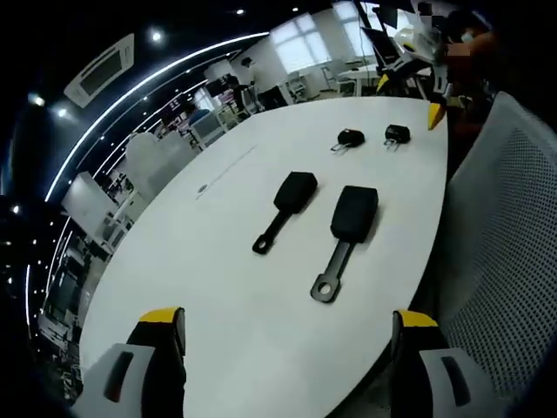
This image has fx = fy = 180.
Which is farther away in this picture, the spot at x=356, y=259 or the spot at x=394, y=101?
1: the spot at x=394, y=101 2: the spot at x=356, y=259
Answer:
1
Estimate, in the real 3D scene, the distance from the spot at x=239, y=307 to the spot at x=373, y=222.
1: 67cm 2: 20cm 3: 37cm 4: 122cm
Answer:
2
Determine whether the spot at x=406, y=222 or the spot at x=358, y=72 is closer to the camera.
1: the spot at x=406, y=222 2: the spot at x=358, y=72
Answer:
1
